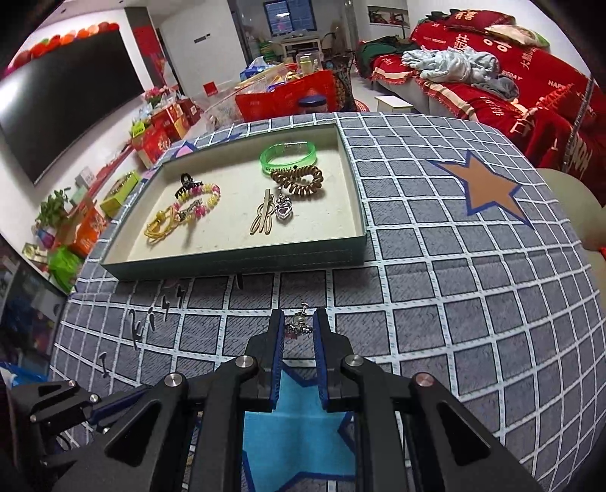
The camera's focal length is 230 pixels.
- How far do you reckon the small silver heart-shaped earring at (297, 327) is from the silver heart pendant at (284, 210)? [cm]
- 11.7 cm.
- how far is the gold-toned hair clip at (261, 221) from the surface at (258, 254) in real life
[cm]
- 6.4 cm.
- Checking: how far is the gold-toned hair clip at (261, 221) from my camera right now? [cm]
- 22.9 cm.
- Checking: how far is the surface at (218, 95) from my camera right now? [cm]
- 72.6 cm.
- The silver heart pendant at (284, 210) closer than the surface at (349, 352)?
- No.
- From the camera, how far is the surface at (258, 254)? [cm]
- 17.6 cm.
